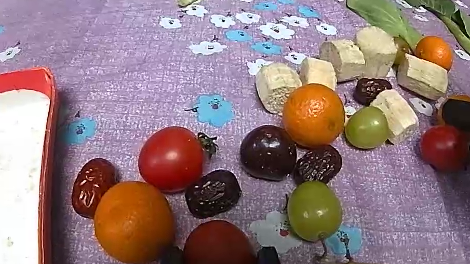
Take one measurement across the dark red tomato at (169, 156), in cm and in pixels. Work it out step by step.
True span ≈ 3.0 cm
Edges: (153, 134), (189, 184)
Apparent span = sqrt((189 - 153)^2 + (184 - 134)^2) = 62 px
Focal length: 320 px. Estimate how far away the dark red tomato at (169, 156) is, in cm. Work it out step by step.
Distance from the camera = focal length * true span / apparent span = 320 * 3.0 / 62 = 15.5 cm
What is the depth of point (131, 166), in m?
0.17
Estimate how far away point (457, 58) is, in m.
0.25
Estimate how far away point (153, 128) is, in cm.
18.7
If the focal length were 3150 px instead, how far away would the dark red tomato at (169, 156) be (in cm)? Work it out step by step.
Distance from the camera = focal length * true span / apparent span = 3150 * 3.0 / 62 = 152.4 cm
